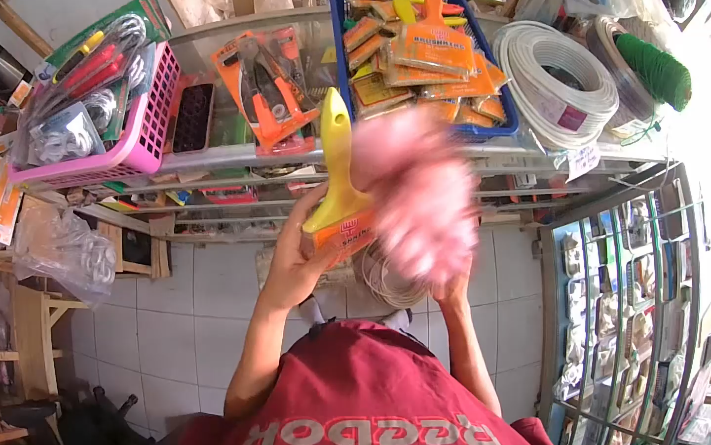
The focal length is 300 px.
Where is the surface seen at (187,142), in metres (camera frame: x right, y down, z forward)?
(-0.341, -0.164, 0.534)

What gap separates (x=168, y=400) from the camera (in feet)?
4.21

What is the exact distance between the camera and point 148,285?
4.670 feet

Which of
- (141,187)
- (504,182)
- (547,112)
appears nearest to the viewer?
(547,112)

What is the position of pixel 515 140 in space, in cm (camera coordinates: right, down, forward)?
(29.5, -14.3, 47.9)

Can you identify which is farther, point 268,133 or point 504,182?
point 504,182

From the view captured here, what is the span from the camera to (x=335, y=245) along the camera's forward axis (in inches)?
12.63

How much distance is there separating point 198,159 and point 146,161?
3.72 inches

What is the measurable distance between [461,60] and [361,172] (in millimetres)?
235

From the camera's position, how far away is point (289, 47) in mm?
507

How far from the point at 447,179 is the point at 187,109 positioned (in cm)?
55.7

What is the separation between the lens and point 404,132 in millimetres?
220

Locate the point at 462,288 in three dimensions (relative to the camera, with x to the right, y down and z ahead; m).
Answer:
(0.162, 0.099, 0.427)

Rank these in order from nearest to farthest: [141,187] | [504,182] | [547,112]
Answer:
[547,112]
[141,187]
[504,182]

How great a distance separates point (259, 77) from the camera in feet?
1.43

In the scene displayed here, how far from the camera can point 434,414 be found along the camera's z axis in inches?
9.74

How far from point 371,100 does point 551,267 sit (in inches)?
60.65

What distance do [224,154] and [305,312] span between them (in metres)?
1.09

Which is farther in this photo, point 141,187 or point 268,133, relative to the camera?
point 141,187

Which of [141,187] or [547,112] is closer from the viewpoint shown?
[547,112]

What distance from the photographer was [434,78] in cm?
35.1

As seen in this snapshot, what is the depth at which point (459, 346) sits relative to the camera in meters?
0.41

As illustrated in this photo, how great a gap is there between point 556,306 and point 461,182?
155.9cm
